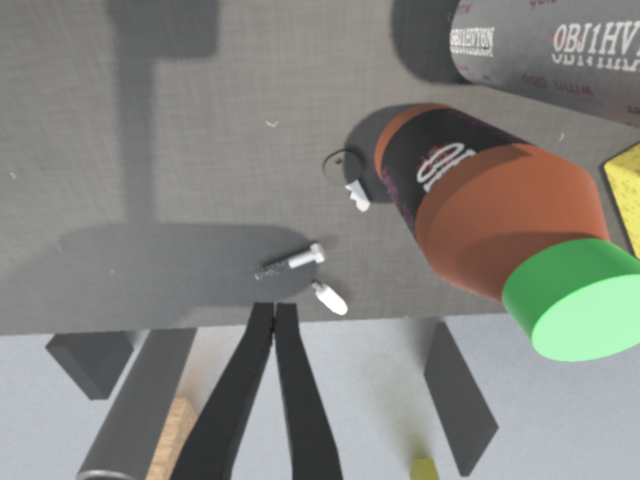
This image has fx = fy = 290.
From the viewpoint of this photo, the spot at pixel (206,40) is 13.3 cm away.
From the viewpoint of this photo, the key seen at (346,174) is 17.6 cm away.
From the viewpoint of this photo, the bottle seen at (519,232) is 8.4 cm away.
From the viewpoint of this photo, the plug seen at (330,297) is 22.6 cm away.
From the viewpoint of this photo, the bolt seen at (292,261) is 20.5 cm away.
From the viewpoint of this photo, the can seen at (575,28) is 7.7 cm away.
